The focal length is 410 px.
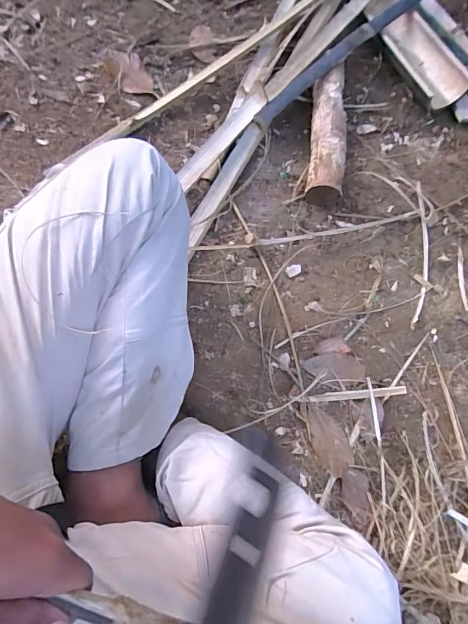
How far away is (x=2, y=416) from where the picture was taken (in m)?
0.361

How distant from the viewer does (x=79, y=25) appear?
0.869m

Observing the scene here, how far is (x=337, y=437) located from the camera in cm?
59.6

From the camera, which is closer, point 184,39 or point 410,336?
point 410,336

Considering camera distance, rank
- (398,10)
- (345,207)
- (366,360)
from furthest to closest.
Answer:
(398,10) > (345,207) > (366,360)

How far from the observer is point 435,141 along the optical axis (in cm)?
79.0

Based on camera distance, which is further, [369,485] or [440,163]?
[440,163]

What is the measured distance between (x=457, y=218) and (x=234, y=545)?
2.251 feet

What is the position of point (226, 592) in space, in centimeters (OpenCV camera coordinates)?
(-0.5, 18.0, 26.5)

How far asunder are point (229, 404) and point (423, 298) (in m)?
0.358

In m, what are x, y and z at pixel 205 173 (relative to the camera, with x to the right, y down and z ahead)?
(-0.049, -0.240, 0.715)

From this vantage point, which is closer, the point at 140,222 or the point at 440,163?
the point at 140,222

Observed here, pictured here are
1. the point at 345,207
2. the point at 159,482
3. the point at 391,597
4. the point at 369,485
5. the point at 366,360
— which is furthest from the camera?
the point at 345,207

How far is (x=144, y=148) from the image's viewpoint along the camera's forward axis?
43.9 centimetres

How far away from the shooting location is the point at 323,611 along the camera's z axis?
35.6 cm

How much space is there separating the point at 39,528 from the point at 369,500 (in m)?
0.460

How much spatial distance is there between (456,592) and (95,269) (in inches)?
23.17

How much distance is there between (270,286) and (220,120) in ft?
1.137

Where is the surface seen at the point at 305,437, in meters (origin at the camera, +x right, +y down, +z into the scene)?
(0.104, 0.182, 0.599)

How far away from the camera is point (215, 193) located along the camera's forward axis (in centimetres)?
70.2

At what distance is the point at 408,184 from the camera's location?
2.414 ft

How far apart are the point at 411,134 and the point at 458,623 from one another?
0.781 metres

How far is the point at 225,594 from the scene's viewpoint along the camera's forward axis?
265 millimetres
